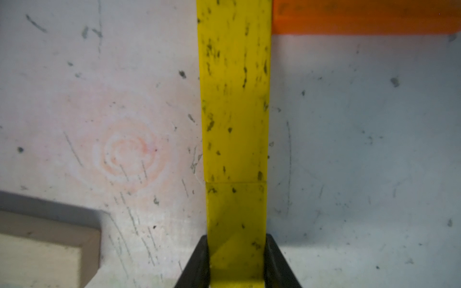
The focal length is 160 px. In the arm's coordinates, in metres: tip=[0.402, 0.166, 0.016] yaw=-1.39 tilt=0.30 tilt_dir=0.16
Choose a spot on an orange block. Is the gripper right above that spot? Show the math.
Orange block: pixel (346, 17)
Spot straight below the gripper: (233, 241)
Gap right in the image ≈ 0.045 m
Gap up in the image ≈ 0.104 m
Image right, in the arm's axes = (cos(yaw), sin(yaw)) = (cos(-1.39), sin(-1.39)) = (0.180, -0.984)
Image up, in the arm's axes = (-sin(yaw), cos(yaw)) = (0.984, 0.180)
Move = gap right · image right + gap up · image up = 0.045 · (0.180, -0.984) + 0.104 · (0.984, 0.180) = (0.110, -0.026) m
Target = tip + move = (0.402, 0.166) + (0.110, -0.026) = (0.512, 0.140) m
Distance to move = √(0.110² + (-0.026)²) = 0.113 m
Lined up (within 0.02 m)? 0.113 ≥ 0.02, so no
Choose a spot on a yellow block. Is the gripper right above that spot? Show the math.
Yellow block: pixel (233, 22)
Spot straight below the gripper: (233, 241)
Gap right in the image ≈ 0.000 m
Gap up in the image ≈ 0.101 m
Image right, in the arm's axes = (cos(yaw), sin(yaw)) = (cos(-1.39), sin(-1.39)) = (0.180, -0.984)
Image up, in the arm's axes = (-sin(yaw), cos(yaw)) = (0.984, 0.180)
Move = gap right · image right + gap up · image up = 0.000 · (0.180, -0.984) + 0.101 · (0.984, 0.180) = (0.099, 0.018) m
Target = tip + move = (0.402, 0.166) + (0.099, 0.018) = (0.501, 0.184) m
Distance to move = √(0.099² + 0.018²) = 0.101 m
Lined up (within 0.02 m)? 0.101 ≥ 0.02, so no
